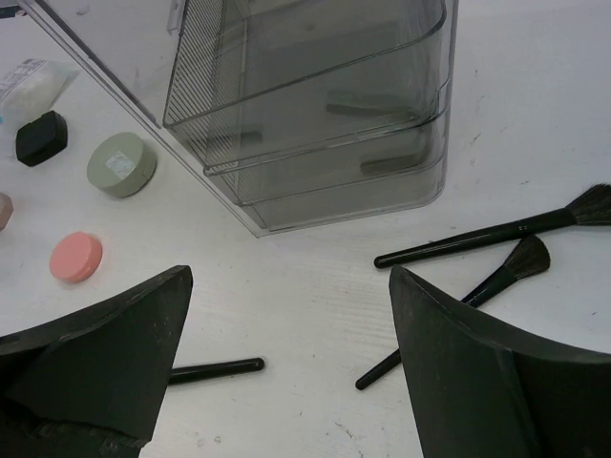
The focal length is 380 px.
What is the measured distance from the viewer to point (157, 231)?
40.1 centimetres

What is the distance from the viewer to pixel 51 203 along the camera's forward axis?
0.47 meters

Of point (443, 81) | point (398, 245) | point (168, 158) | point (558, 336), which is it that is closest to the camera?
point (443, 81)

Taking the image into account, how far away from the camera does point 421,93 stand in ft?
0.70

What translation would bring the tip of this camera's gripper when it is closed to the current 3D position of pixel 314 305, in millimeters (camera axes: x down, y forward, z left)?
(43, 167, -14)

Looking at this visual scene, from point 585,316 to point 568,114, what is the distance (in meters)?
0.18

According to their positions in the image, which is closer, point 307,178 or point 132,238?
point 307,178

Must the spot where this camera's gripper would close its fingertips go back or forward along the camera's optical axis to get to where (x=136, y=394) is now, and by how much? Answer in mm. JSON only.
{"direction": "back", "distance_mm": 46}

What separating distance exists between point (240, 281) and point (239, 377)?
0.277 feet

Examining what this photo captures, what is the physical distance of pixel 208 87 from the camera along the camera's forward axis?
0.893 feet

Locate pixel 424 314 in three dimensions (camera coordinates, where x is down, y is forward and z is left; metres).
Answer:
(0.023, 0.110, -0.035)

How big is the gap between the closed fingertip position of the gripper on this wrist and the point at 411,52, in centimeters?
13.1

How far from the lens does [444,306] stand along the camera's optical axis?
0.332ft

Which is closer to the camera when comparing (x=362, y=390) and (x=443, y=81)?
(x=443, y=81)

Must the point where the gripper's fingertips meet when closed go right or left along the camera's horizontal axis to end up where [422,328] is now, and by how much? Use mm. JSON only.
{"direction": "right", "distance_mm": 41}

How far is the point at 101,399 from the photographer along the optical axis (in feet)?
0.28

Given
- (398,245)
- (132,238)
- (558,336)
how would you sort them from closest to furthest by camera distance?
(558,336)
(398,245)
(132,238)

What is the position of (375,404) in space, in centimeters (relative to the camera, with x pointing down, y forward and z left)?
(12.4, 27.3, -5.1)

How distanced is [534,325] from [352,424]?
0.486 ft

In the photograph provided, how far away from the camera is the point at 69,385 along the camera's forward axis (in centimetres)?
7.4

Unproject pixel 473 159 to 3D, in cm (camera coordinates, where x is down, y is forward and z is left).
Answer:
(-6.6, 32.9, -14.8)

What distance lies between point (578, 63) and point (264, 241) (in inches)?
13.00

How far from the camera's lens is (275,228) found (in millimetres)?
349

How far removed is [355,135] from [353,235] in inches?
4.37

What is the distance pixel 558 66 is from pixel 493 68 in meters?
0.06

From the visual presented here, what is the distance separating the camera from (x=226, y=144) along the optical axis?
24.9cm

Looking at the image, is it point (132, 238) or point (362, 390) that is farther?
point (132, 238)
